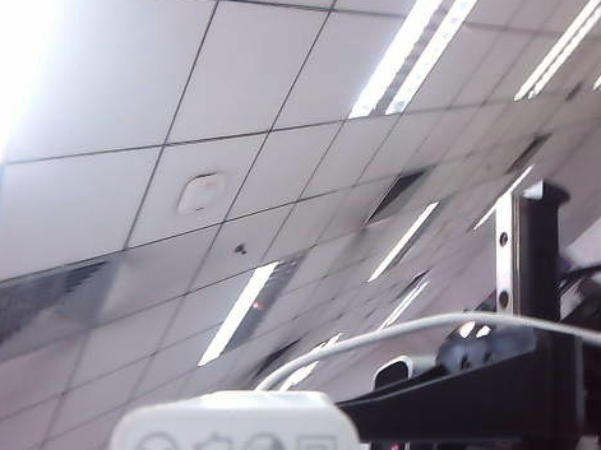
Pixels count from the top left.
[request] Which of the two, pixel x=582, y=172 or pixel x=319, y=64, is further from the camera? Answer in JSON.
[reply] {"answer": "pixel x=582, y=172"}
[request] Could you figure out which of pixel x=498, y=102 and pixel x=230, y=226 is farther away? Answer in JSON.
[reply] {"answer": "pixel x=498, y=102"}
[request] Which sits in front relative to the camera, pixel x=204, y=184 or pixel x=66, y=367? Answer in JSON.
[reply] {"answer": "pixel x=204, y=184"}
[request] What's the range from the camera to pixel x=273, y=255, in m? Answer in JSON.
[reply] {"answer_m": 3.68}
